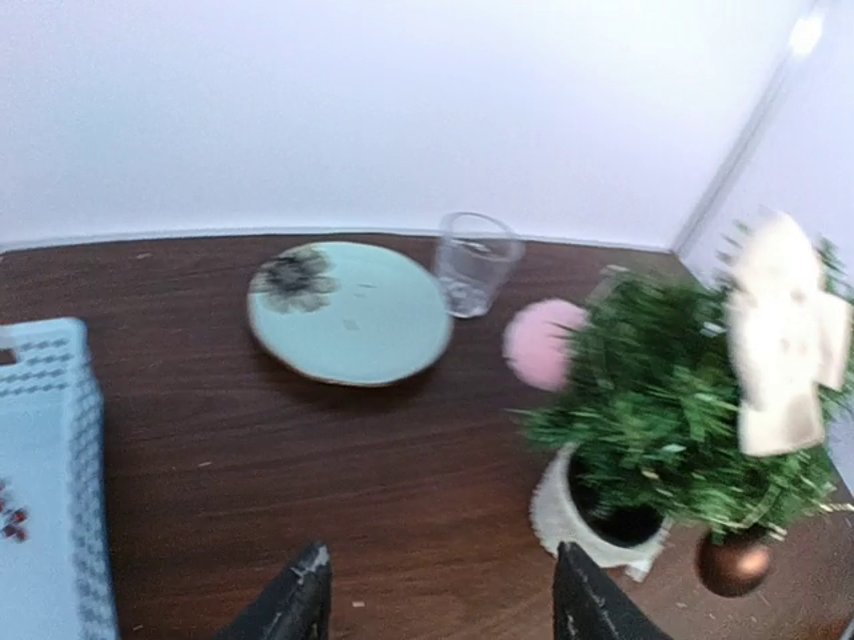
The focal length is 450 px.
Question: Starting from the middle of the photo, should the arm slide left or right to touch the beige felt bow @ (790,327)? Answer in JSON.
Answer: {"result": "right"}

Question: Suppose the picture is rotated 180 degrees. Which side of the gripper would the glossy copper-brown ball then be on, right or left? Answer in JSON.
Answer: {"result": "left"}

